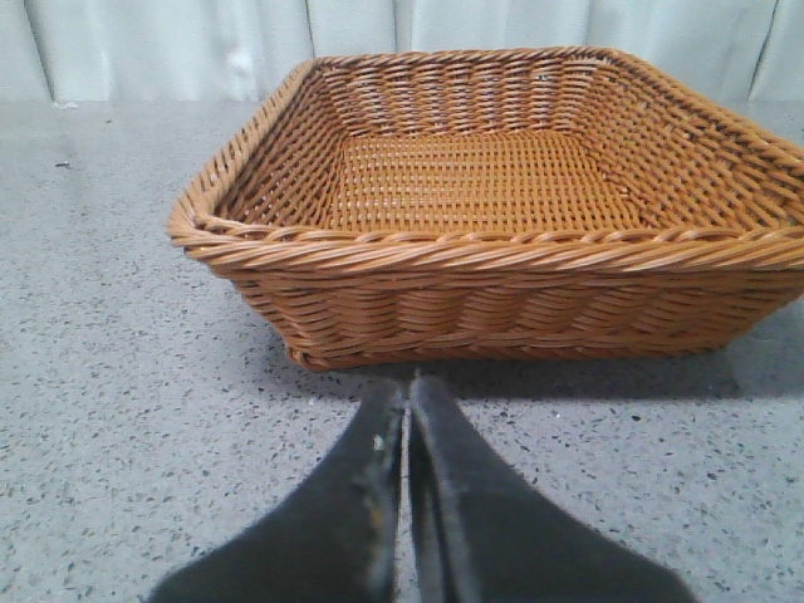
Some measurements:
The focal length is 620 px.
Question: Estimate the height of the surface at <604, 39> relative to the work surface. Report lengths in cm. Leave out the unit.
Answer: 5.2

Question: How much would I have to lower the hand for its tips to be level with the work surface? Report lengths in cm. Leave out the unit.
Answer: 6.3

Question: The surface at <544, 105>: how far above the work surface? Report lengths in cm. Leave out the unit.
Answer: 3.1

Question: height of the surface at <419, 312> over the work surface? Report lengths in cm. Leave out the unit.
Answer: 3.5

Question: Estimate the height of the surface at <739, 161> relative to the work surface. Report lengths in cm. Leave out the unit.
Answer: 5.5

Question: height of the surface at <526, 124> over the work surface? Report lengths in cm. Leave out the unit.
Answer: 1.9

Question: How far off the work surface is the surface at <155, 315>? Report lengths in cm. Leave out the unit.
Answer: 0.0

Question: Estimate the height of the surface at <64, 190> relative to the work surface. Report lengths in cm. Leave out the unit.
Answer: 0.0

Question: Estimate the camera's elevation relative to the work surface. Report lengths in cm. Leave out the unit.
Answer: 14.8

